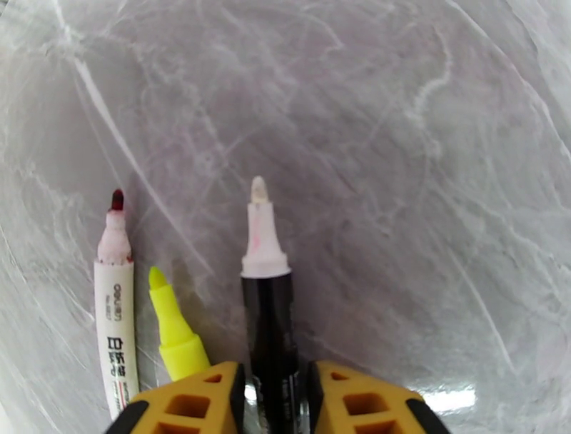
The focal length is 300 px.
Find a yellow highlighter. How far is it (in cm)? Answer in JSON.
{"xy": [181, 348], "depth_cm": 8.9}
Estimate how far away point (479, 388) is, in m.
0.08
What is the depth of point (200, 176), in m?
0.10
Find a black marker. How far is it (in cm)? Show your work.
Position in the image: (266, 272)
Edge pixels: (246, 307), (291, 304)
Size in the image = sqrt((291 - 246)^2 + (307 - 304)^2) = 45 px
Physical size ≈ 1.2 cm
Distance from the camera = focal length * physical size / size in the image = 300 * 1.2 / 45 = 8.0 cm
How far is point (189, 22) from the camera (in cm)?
9.2
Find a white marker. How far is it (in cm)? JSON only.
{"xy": [113, 267], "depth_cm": 9.1}
